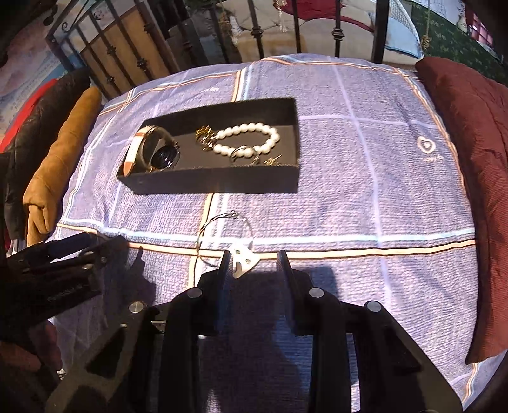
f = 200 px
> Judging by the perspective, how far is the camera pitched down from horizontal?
Roughly 59 degrees
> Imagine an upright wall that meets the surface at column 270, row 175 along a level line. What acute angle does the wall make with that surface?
Roughly 1 degree
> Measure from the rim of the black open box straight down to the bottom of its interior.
Roughly 0.04 m
